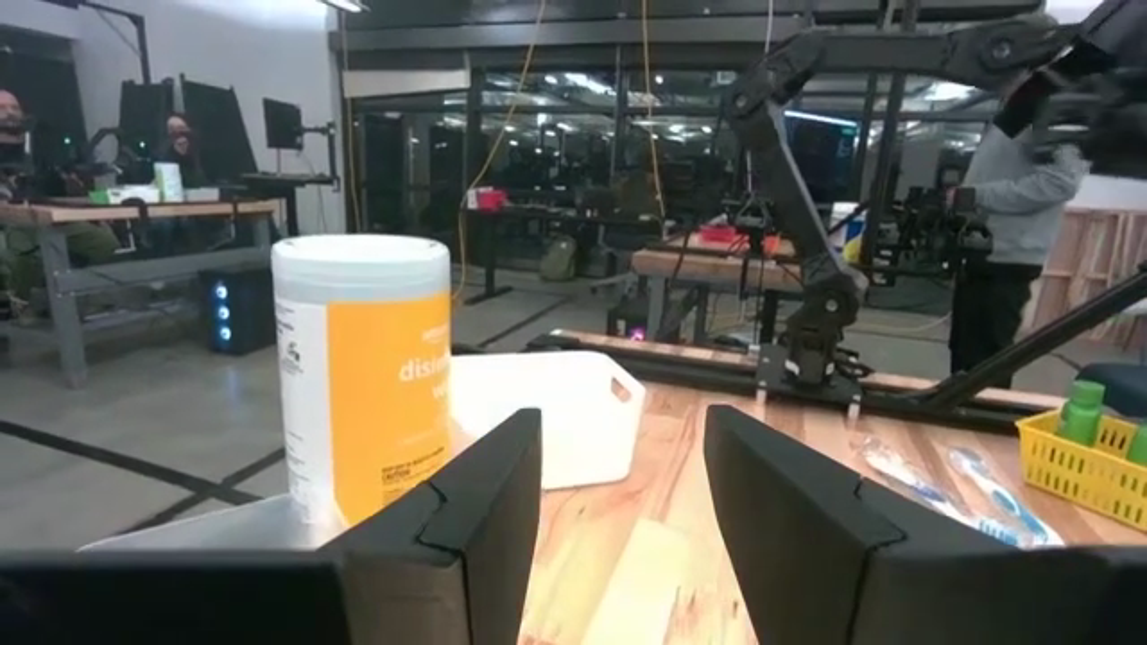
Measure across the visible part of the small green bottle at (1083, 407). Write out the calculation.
Actual span: about 5.6 cm
Opposite edges: (1075, 440), (1090, 381)
Span in pixels = sqrt((1090 - 1075)^2 + (440 - 381)^2) = 61 px
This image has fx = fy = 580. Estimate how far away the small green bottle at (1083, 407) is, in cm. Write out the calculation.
Distance = focal length * actual span / span in pixels = 580 * 5.6 / 61 = 53.2 cm
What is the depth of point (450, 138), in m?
4.949
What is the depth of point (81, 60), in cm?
358.3
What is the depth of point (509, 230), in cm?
492.0
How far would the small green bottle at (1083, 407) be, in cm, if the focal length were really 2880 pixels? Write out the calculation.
Distance = focal length * actual span / span in pixels = 2880 * 5.6 / 61 = 264.4 cm
